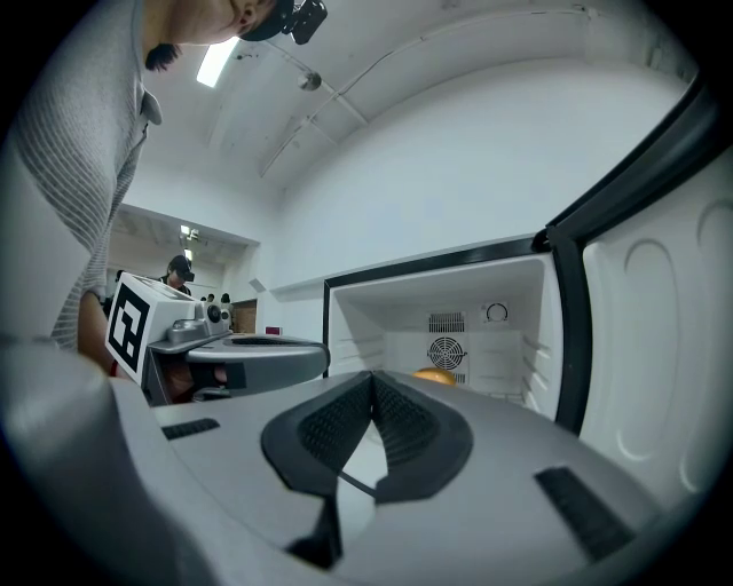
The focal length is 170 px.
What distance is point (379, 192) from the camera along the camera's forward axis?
1.187m

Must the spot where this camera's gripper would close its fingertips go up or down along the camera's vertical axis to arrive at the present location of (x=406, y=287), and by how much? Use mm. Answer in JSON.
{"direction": "up", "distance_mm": 56}

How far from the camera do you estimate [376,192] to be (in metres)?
1.207

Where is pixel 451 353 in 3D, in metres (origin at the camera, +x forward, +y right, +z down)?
(0.377, 0.194, 0.153)

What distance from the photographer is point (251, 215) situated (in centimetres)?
206.1

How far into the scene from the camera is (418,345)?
438mm

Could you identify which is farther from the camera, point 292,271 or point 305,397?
point 292,271

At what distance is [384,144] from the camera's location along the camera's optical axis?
123.6 centimetres

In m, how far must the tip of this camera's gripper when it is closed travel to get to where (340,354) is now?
0.276

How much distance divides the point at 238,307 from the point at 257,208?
222.4 centimetres

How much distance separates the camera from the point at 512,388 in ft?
0.919

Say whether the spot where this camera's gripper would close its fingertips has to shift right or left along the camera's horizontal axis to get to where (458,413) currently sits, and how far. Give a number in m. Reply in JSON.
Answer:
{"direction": "right", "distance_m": 0.043}

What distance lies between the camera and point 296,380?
96 mm

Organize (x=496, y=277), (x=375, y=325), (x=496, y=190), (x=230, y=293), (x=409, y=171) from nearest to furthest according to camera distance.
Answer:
(x=496, y=277) → (x=375, y=325) → (x=496, y=190) → (x=409, y=171) → (x=230, y=293)

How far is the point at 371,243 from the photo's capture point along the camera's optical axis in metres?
1.172

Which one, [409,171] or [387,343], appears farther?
[409,171]

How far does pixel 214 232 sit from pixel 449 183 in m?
2.674

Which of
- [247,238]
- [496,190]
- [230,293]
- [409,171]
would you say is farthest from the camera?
[230,293]

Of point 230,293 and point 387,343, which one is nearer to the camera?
point 387,343

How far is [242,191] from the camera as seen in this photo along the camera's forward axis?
6.421 feet

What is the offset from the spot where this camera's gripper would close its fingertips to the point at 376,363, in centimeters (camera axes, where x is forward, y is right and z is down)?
(34.9, 2.3, 15.3)

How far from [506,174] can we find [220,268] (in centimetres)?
550.7

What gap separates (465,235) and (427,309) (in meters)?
0.599

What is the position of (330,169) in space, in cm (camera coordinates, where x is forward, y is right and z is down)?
(168.9, -45.0, -133.9)

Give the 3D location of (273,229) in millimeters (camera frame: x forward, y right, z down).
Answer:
(2290, -1441, -886)

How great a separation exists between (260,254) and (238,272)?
156.1 cm

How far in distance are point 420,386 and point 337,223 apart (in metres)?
1.521
